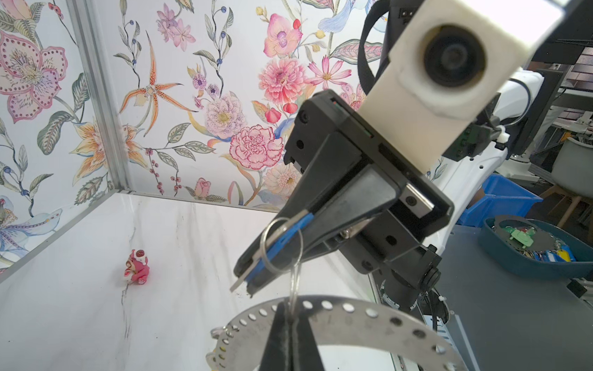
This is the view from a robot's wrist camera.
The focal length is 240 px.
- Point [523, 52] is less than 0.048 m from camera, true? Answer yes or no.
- No.
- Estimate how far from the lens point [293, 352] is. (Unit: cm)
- 6.9 cm.
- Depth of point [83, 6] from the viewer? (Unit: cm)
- 52.6 cm.
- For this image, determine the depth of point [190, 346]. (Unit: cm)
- 37.4 cm.
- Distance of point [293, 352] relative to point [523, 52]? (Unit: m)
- 0.098 m.
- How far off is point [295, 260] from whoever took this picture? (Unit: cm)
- 9.9 cm.
